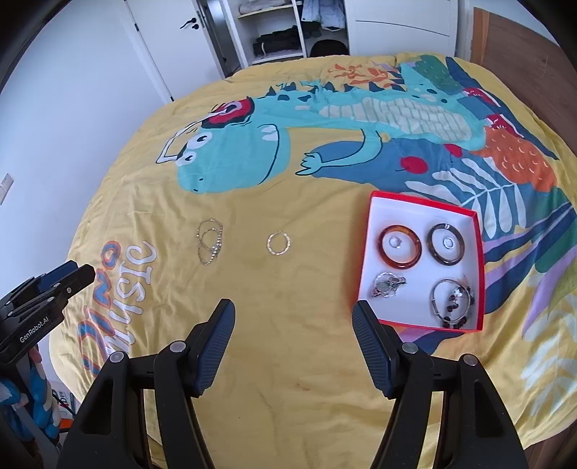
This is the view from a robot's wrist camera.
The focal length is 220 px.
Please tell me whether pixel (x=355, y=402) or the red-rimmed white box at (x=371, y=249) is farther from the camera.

red-rimmed white box at (x=371, y=249)

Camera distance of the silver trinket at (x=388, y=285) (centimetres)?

30.6

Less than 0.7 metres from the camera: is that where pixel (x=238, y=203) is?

yes

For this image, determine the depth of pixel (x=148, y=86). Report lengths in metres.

1.404

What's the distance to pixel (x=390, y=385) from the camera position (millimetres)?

61

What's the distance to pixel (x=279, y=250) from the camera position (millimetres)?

372

